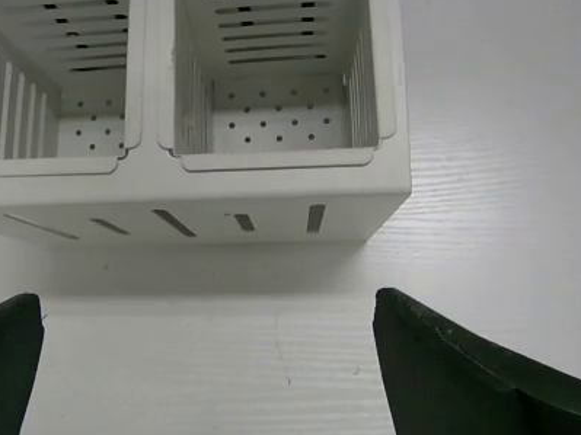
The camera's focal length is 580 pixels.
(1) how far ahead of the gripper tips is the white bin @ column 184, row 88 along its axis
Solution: 11.6 centimetres
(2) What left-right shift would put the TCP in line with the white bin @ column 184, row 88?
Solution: left: 1.2 centimetres
